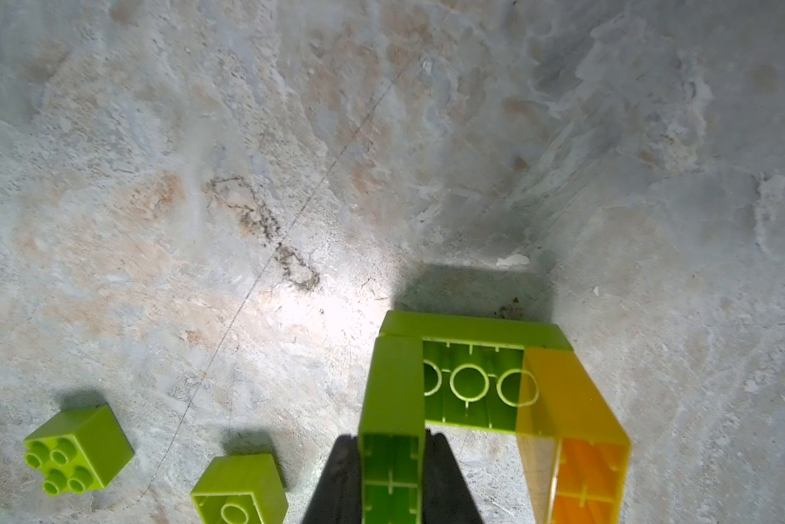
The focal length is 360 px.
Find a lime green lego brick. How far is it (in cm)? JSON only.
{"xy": [240, 498], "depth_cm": 16.3}
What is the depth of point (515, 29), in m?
0.111
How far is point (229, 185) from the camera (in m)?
0.137
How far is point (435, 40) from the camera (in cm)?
11.4
